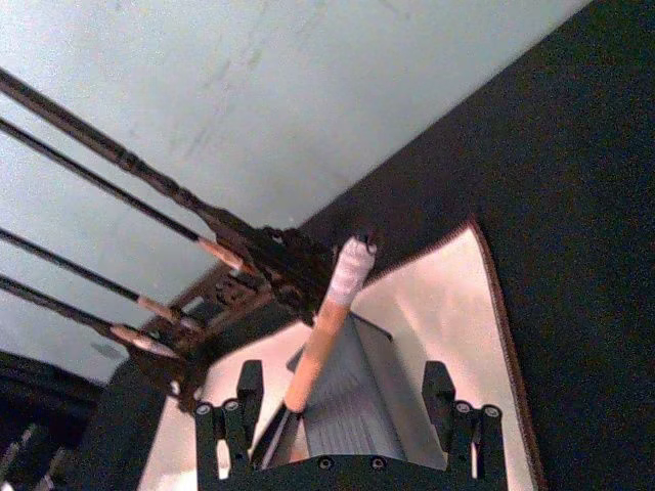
Along the camera's viewing axis, the spot at pixel (349, 186) is 0.473 meters out.
Looking through the camera, the spot at pixel (610, 342) is about 0.182 meters away.
Relative to the camera, the spot at pixel (460, 226) sits at a depth of 0.291 meters.
The nearer to the camera, of the spot at pixel (204, 129) and the spot at pixel (623, 68), is the spot at pixel (623, 68).
Out of the spot at pixel (280, 50) and the spot at pixel (272, 287), closest to the camera is the spot at pixel (272, 287).
From the spot at pixel (204, 129) to the spot at pixel (280, 50) it is 0.125 meters.
